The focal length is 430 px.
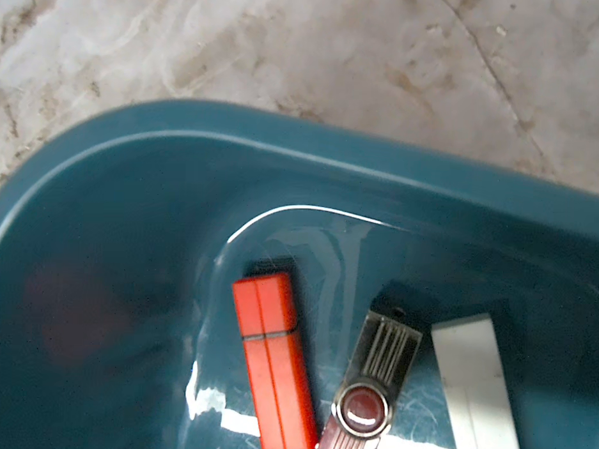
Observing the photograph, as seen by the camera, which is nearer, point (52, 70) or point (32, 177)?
point (32, 177)

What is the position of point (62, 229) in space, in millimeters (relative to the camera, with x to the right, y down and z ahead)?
(-45, 1, 94)

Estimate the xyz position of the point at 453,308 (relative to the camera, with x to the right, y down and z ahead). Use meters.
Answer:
(0.046, 0.023, 0.121)

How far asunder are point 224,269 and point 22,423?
5.9 cm

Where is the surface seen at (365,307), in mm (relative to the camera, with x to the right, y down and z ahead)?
(21, 24, 130)

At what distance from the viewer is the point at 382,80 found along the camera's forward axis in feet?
0.416

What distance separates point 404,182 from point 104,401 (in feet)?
0.349

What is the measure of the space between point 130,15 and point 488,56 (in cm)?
11.3

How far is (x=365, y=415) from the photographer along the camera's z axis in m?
0.122

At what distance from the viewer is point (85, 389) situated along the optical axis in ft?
0.395

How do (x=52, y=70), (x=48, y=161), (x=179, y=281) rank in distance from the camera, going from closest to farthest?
1. (x=48, y=161)
2. (x=179, y=281)
3. (x=52, y=70)

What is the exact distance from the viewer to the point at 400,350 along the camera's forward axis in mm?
120

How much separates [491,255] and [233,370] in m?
0.089

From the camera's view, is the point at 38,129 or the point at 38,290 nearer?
the point at 38,290

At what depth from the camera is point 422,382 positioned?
4.96 inches

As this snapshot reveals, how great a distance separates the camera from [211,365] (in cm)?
14.7

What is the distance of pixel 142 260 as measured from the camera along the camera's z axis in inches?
4.87

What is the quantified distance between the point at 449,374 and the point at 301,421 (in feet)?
0.155

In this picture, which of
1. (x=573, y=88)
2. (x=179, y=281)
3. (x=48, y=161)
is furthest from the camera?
(x=179, y=281)

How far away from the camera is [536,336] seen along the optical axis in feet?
0.372

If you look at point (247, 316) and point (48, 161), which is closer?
point (48, 161)

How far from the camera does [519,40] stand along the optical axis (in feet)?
0.372

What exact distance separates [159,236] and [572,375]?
0.121 meters
